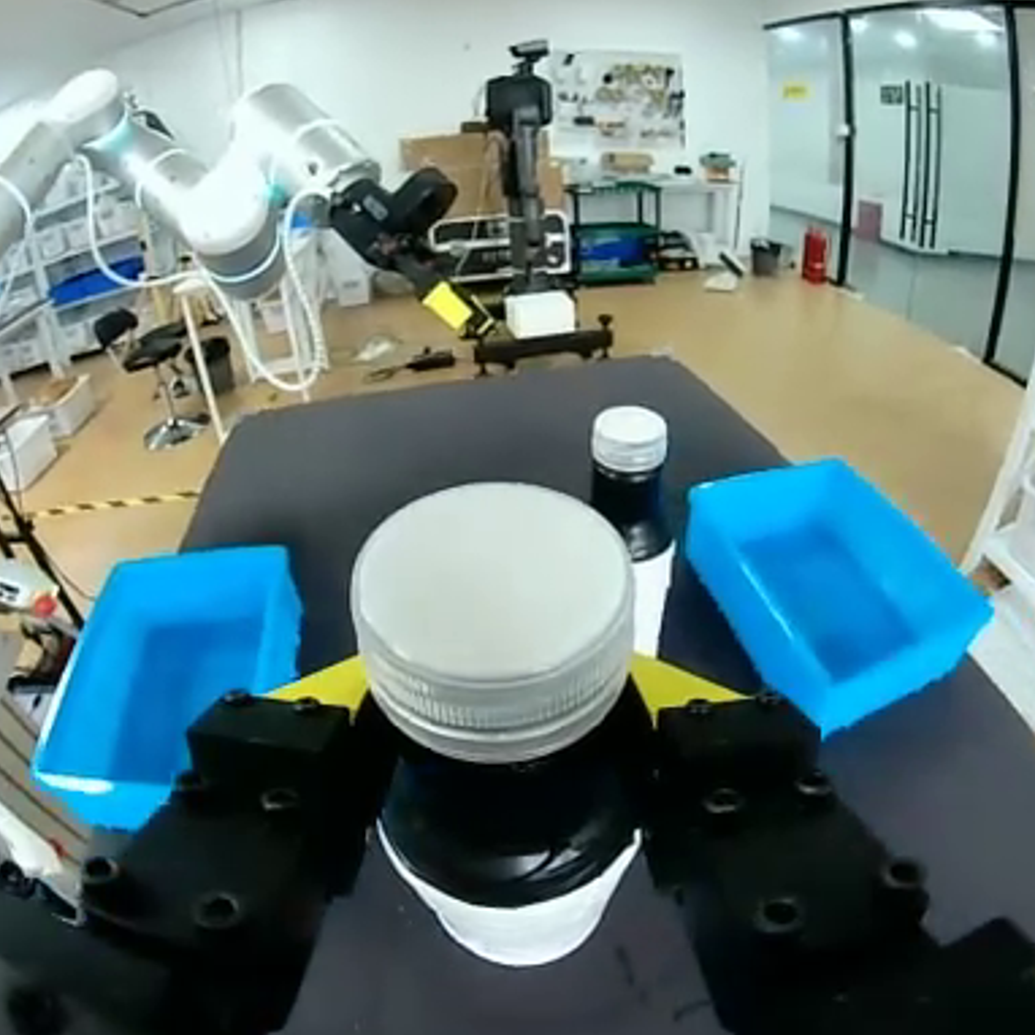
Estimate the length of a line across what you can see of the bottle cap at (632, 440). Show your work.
Real size ≈ 3.8 cm
Endpoints: (592, 440), (665, 440)
Size in the image = 665 - 592 = 73 px
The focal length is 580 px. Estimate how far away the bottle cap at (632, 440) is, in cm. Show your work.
Depth = focal length · real size / size in the image = 580 · 3.8 / 73 = 30.2 cm
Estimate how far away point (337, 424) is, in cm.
74.2
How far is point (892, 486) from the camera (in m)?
1.78
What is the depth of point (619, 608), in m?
0.08
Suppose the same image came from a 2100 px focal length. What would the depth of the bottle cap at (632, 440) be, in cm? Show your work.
Depth = focal length · real size / size in the image = 2100 · 3.8 / 73 = 109.3 cm
